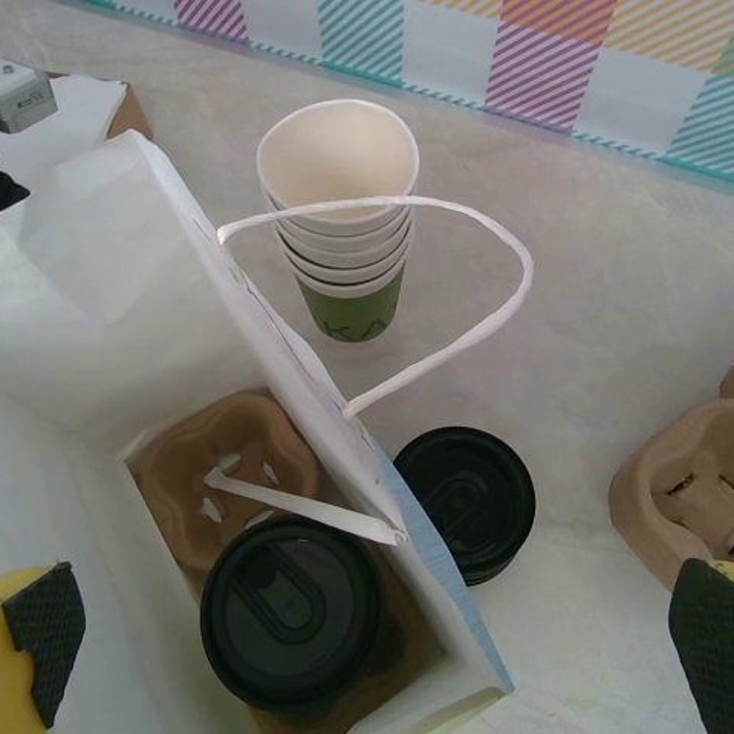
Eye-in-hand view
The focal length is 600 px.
Reading the picture upward from its lower edge, which comes last, the takeout coffee or the brown pulp carrier? The brown pulp carrier
Using a heat-style depth colormap where near is light and far is dark, would the brown pulp carrier or the takeout coffee be the lighter patch? Answer the takeout coffee or the brown pulp carrier. The takeout coffee
Which would a tape measure from the camera show a smaller reading for, the brown pulp carrier or the takeout coffee? The takeout coffee
Suppose the image is a map with north at the top. Is the takeout coffee north of the brown pulp carrier? No
If this photo were cut into a left photo and a right photo, which one, right or left, would the brown pulp carrier mostly fit into? Left
